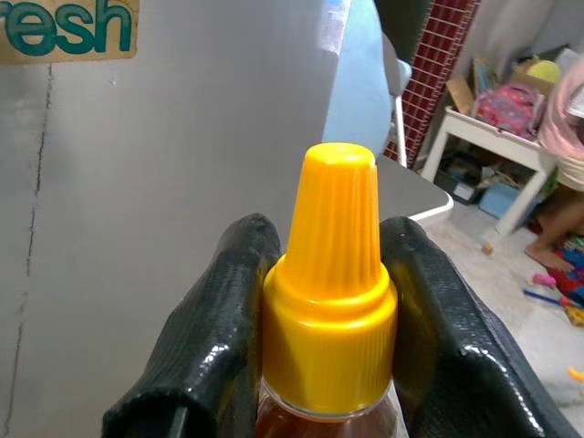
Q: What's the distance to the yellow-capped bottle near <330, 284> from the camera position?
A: Roughly 6.6 cm.
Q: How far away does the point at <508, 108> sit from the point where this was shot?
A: Maybe 138.0 cm.
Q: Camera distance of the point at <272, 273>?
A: The depth is 7.4 cm.
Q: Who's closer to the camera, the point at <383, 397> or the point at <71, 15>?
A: The point at <383, 397>, by the look of it.
